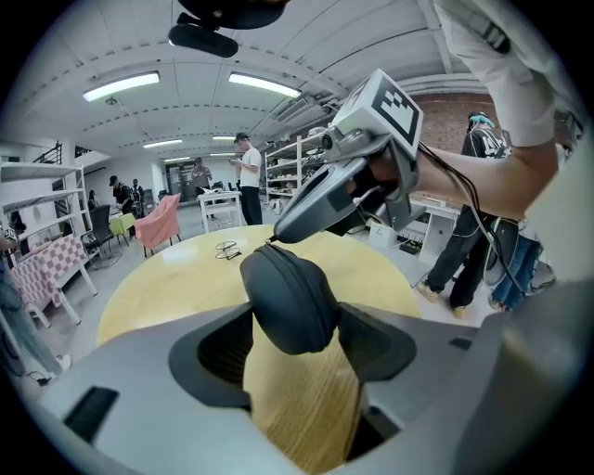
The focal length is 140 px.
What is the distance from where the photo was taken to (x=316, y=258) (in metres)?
0.319

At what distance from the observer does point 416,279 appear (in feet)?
4.420

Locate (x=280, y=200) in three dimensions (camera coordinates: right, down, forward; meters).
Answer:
(-0.429, -1.112, 4.155)

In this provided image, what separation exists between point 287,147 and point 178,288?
4014 mm

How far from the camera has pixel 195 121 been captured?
2826mm

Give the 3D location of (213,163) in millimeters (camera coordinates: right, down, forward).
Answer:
(-3487, -3186, 5151)

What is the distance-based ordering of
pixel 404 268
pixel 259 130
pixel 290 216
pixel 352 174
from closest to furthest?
pixel 352 174 → pixel 290 216 → pixel 404 268 → pixel 259 130

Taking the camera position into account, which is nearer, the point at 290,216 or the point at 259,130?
the point at 290,216

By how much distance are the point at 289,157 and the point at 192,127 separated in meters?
3.275

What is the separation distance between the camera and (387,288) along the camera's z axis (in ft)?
0.704

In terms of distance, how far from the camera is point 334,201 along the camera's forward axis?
124 millimetres

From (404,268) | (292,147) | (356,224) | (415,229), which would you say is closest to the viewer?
(356,224)

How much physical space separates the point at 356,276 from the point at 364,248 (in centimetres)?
14.1

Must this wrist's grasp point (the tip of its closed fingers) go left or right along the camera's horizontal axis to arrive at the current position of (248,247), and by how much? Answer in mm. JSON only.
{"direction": "left", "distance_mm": 133}

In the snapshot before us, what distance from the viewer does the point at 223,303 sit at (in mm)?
184

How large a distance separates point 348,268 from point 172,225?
7.551 feet

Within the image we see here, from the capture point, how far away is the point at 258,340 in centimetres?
14.2

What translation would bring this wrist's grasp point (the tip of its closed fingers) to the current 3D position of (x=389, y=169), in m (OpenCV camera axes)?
(0.084, -0.120, 0.004)

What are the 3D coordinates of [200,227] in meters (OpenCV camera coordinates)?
(-2.357, -0.241, 3.098)

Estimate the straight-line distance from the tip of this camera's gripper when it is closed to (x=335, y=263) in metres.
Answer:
0.202

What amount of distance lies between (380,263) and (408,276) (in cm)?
169.8

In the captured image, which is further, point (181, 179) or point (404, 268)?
point (181, 179)

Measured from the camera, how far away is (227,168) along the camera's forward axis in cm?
550.6

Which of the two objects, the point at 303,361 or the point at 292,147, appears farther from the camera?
the point at 292,147

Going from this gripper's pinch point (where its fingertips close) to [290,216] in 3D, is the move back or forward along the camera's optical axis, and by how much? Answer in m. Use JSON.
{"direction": "forward", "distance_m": 0.026}

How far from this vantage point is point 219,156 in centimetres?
513.4

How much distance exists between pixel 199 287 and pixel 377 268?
13.83 inches
